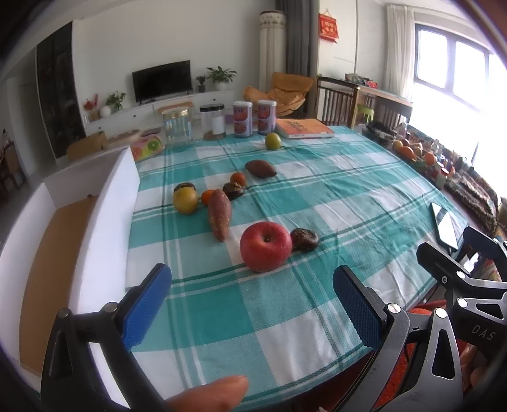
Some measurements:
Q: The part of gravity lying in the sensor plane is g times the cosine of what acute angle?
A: Around 40 deg.
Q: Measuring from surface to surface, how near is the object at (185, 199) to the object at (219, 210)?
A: Around 2.8cm.
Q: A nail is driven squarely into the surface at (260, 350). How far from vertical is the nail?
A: Around 0 deg.
